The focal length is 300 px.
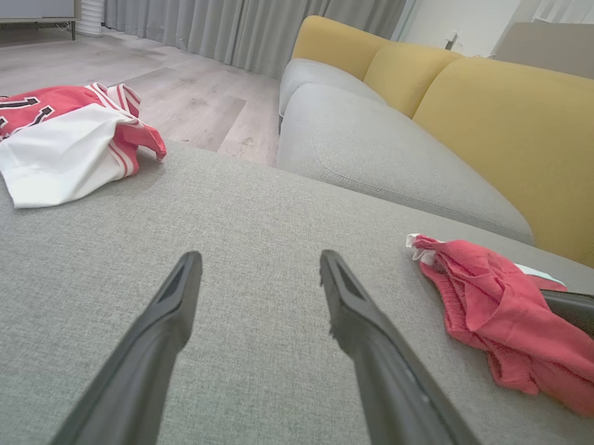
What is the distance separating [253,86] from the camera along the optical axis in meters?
2.751

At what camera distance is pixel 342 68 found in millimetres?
2623

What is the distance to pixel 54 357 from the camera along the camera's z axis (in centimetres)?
13.8

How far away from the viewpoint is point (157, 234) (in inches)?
9.06

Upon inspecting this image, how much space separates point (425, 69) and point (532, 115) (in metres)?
0.853

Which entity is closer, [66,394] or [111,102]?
[66,394]

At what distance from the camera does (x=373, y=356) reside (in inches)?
2.87

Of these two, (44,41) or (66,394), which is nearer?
(66,394)

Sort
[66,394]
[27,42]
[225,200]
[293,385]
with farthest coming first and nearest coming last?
1. [27,42]
2. [225,200]
3. [293,385]
4. [66,394]

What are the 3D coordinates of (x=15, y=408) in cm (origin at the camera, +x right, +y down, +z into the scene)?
(-13.0, 8.7, 11.7)

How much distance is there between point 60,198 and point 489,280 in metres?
0.337

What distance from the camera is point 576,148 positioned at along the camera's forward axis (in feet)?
2.481

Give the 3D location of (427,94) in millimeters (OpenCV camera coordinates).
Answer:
(620, -609, 1540)

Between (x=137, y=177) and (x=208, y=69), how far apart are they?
2.945 m

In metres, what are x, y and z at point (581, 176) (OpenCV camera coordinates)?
(0.630, -0.102, 0.726)

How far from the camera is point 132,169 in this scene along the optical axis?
28.0cm

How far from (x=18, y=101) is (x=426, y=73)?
5.695 ft

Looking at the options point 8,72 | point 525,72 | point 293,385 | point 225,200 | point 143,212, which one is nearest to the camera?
point 293,385

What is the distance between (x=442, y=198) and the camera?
0.671 m

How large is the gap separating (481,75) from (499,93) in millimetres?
191

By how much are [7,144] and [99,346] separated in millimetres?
218

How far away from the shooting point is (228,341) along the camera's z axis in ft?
0.590

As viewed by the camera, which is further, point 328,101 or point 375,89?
point 375,89
